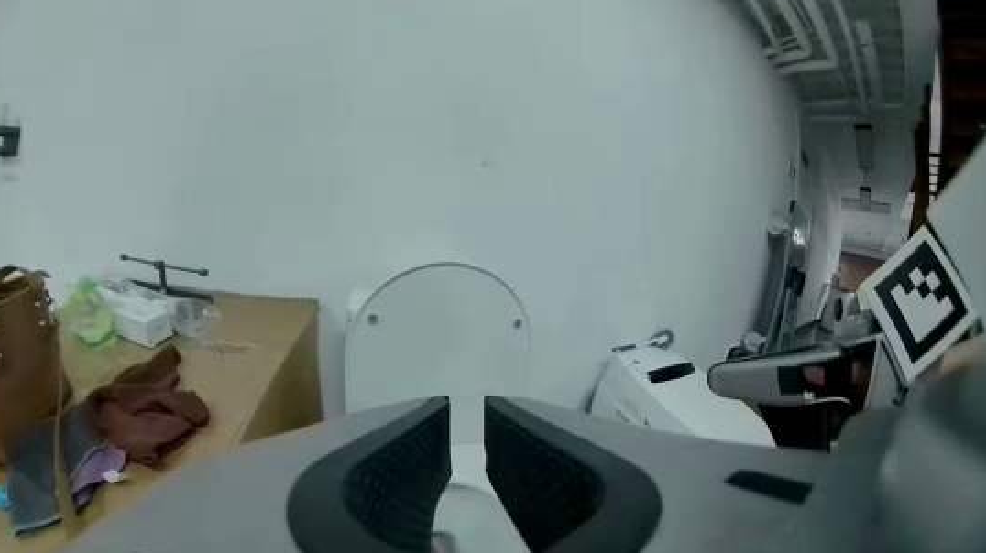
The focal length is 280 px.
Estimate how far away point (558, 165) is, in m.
0.758
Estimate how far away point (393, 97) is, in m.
0.596
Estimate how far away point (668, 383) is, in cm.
75.9
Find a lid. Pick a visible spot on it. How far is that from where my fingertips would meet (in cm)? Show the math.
Where the fingertips would meet: pixel (490, 390), depth ≈ 11.0 cm
Lid: pixel (444, 326), depth ≈ 50.3 cm
Forward = object depth − fingertip depth = 50.3 − 11.0 = 39.3 cm
Right of the fingertips ≈ -5.8 cm
Down from the fingertips ≈ 6.4 cm
Distance = √(forward² + right² + down²) = √(39.3² + (-5.8)² + 6.4²) = 40.2 cm
